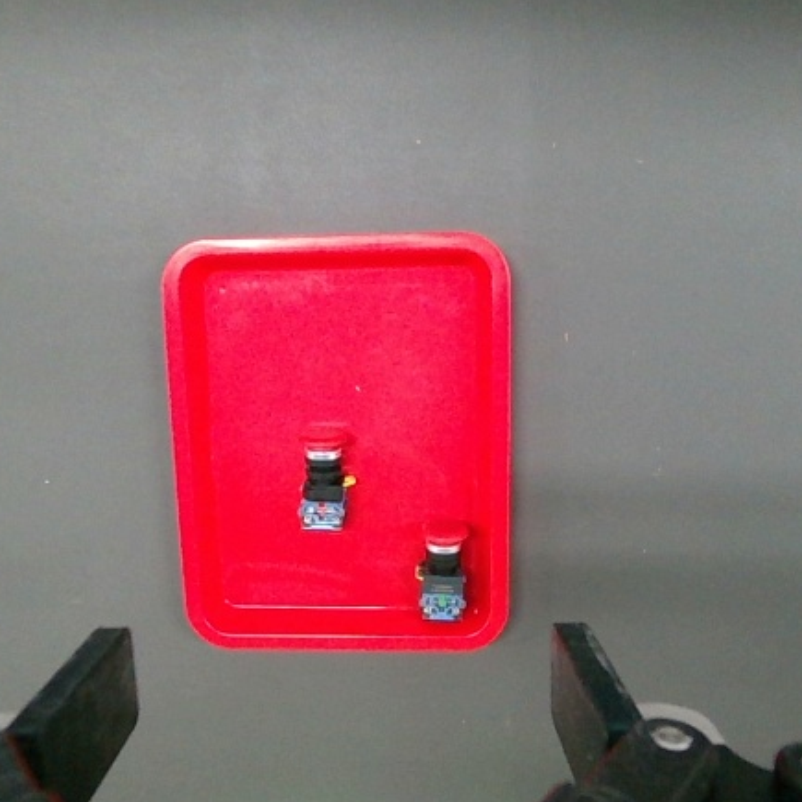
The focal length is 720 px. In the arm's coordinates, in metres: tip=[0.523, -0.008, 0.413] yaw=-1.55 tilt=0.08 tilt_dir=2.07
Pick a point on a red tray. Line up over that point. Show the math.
Red tray: at (362, 334)
Spot straight below the gripper: (415, 414)
Gap right in the picture ≈ -0.042 m
Gap up in the picture ≈ 0.065 m
Picture right, in the arm's axes = (cos(yaw), sin(yaw)) = (cos(-1.55), sin(-1.55)) = (0.021, -1.000)
Picture up, in the arm's axes = (-sin(yaw), cos(yaw)) = (1.000, 0.021)
Move = gap right · picture right + gap up · picture up = -0.042 · (0.021, -1.000) + 0.065 · (1.000, 0.021) = (0.064, 0.043) m
New position = tip + move = (0.523, -0.008) + (0.064, 0.043) = (0.587, 0.035) m
Distance to move = √(0.064² + 0.043²) = 0.077 m
Already lined up (within 0.02 m)? 0.077 ≥ 0.02, so no
